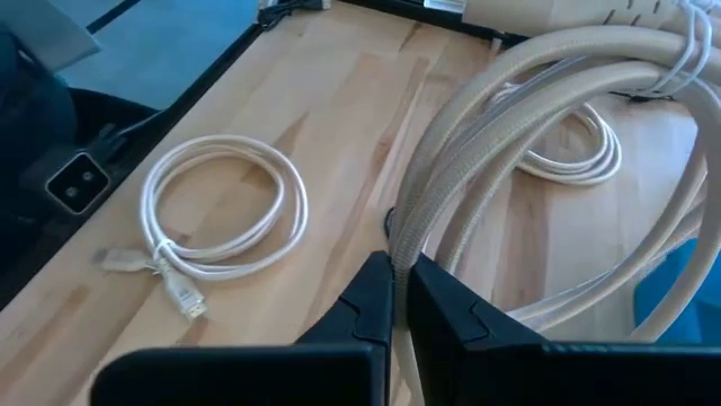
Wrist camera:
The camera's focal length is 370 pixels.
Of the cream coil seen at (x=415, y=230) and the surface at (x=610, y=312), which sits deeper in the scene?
The surface at (x=610, y=312).
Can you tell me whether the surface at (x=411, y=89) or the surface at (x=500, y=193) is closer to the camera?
The surface at (x=500, y=193).
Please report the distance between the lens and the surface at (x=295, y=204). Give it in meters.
0.347m.
